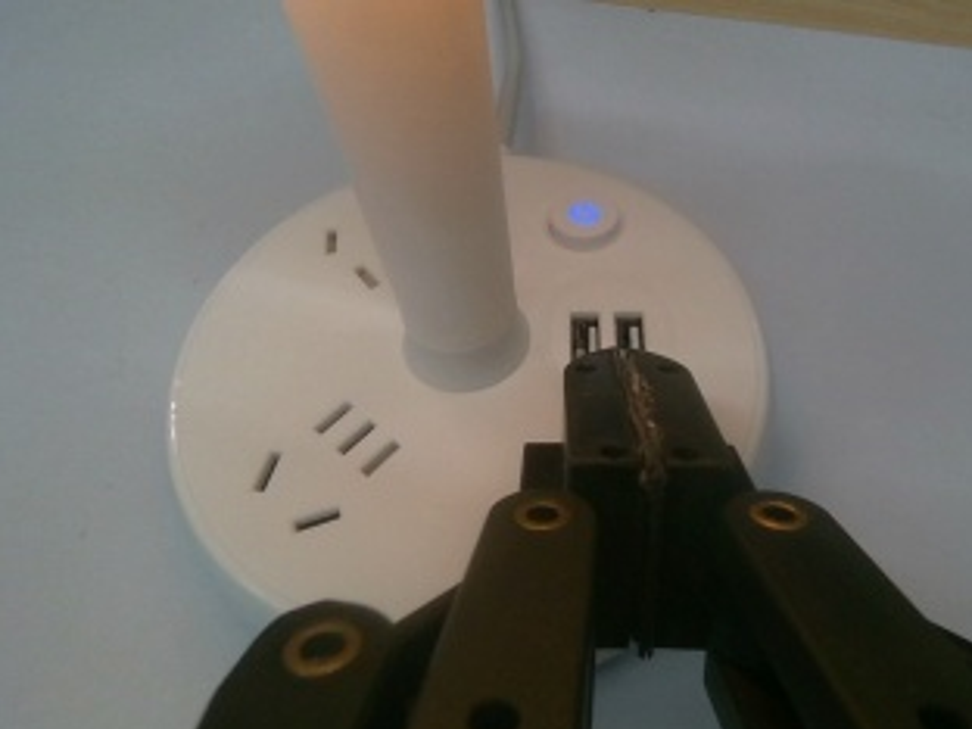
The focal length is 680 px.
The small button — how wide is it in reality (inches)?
0.6 inches
